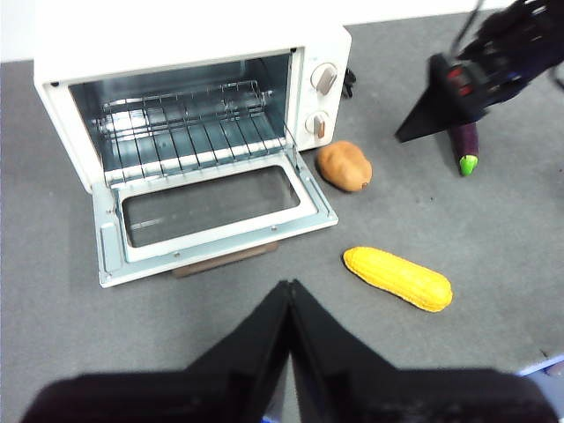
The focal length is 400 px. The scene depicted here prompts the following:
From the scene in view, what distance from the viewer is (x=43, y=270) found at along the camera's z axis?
498 millimetres

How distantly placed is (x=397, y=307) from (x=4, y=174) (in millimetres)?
583

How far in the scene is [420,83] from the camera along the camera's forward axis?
0.793 meters

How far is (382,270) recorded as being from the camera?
0.485m

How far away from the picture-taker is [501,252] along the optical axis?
1.824 feet

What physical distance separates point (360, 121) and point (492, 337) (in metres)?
0.404

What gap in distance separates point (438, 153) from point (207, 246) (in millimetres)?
420

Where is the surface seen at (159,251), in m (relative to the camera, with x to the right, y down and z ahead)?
(-0.152, 0.047, 0.473)

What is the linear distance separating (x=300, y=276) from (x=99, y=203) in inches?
10.65

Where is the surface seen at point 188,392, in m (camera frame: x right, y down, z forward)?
(-0.013, 0.024, 0.054)

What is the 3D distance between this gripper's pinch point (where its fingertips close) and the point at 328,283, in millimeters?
396

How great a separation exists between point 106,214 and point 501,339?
50.2 cm

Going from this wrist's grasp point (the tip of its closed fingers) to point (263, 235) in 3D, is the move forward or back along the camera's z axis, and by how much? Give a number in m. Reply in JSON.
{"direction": "forward", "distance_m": 0.369}

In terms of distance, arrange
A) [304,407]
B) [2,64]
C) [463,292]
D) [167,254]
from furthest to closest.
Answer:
[2,64], [463,292], [167,254], [304,407]

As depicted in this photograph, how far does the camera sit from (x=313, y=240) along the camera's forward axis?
55.1cm

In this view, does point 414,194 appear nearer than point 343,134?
Yes

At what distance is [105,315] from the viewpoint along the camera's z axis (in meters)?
0.469

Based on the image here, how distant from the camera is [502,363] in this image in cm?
46.0

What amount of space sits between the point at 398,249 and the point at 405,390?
1.688ft

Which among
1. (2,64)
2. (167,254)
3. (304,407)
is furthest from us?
(2,64)

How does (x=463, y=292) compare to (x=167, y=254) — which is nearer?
(x=167, y=254)

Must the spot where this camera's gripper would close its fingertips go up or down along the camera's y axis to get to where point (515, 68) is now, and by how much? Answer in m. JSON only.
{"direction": "up", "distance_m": 0.166}

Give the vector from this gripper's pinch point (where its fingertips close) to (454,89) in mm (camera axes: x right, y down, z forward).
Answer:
(164, -152, 278)

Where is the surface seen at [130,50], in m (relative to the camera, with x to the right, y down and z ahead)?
(-0.171, -0.175, 0.436)

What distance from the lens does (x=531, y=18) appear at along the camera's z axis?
36.1 centimetres

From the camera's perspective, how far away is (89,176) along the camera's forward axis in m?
0.515

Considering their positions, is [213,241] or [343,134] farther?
[343,134]
